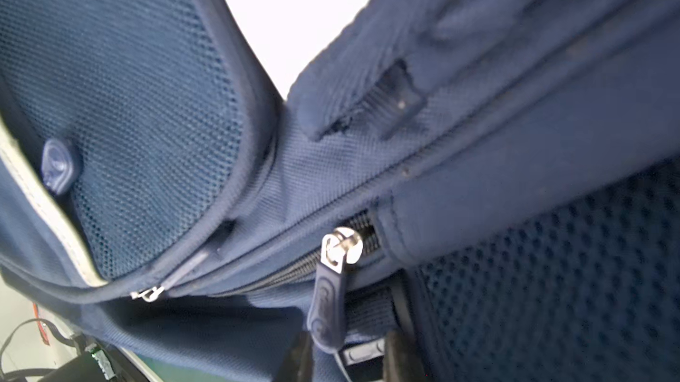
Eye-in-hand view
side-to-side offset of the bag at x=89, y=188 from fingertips left by 0.090 m
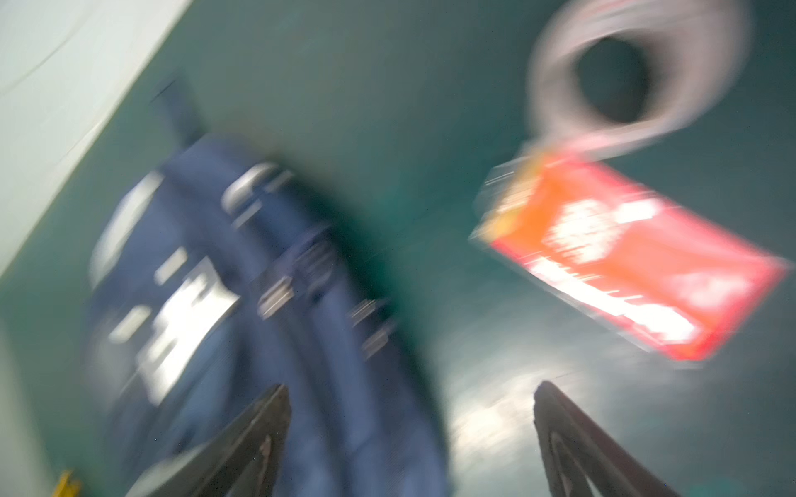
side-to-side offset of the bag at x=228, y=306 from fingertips left by 0.153 m
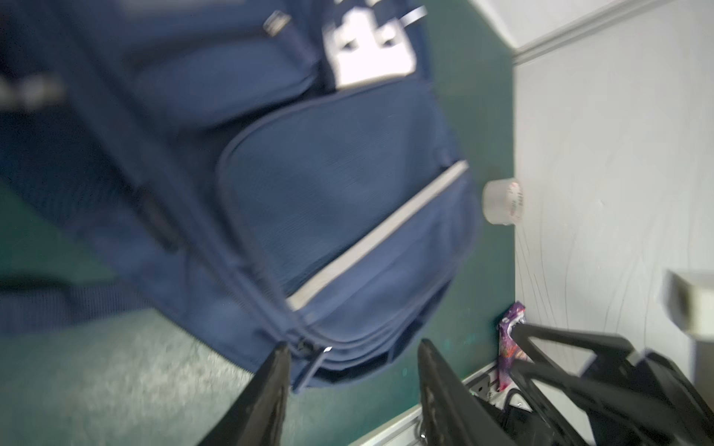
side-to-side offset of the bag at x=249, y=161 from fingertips left by 0.064 m
